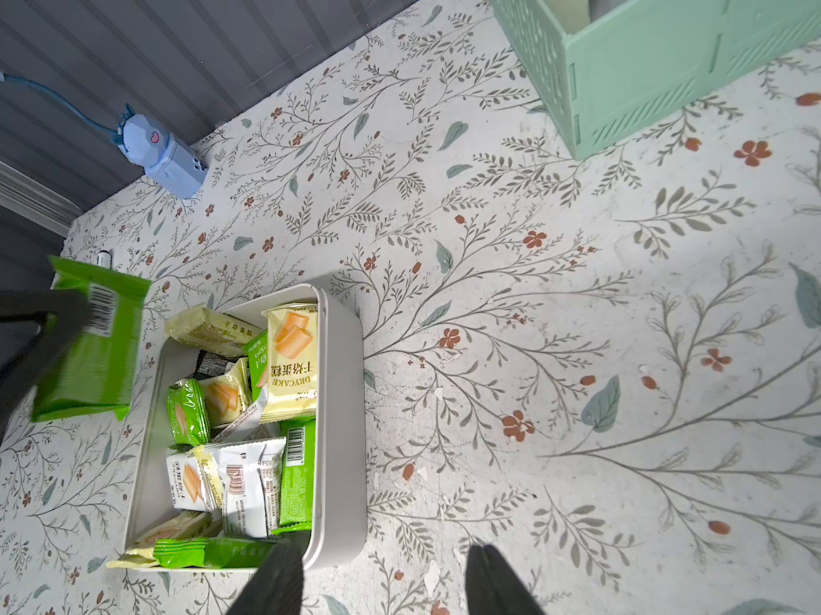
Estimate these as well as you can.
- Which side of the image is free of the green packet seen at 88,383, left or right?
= right
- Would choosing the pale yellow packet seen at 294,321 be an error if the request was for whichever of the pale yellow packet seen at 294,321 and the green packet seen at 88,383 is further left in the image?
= yes
